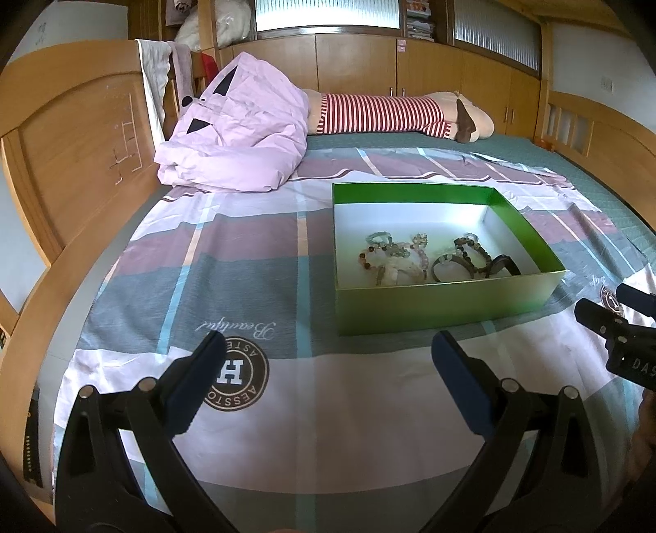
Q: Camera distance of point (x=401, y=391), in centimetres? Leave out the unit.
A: 19.6
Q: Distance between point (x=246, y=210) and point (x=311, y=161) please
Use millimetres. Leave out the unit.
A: 271
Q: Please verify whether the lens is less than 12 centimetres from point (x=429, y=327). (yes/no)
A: no
